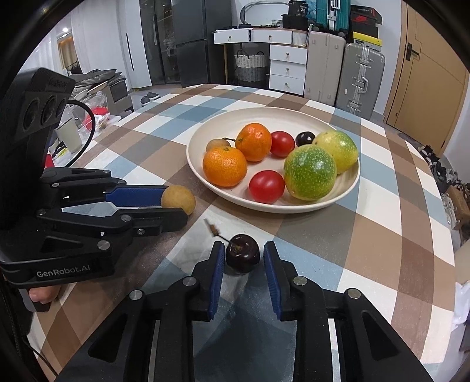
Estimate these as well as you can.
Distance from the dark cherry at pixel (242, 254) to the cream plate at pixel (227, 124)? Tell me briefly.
Roughly 210 millimetres in a straight line.
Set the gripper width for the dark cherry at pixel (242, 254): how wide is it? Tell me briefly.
Looks like 26 millimetres.
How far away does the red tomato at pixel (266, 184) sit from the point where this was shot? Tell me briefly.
I'd say 158 millimetres.
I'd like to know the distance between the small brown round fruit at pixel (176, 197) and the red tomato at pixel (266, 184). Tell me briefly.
approx 78 millimetres
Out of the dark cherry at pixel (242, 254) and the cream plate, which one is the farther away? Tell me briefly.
The cream plate sits farther back.
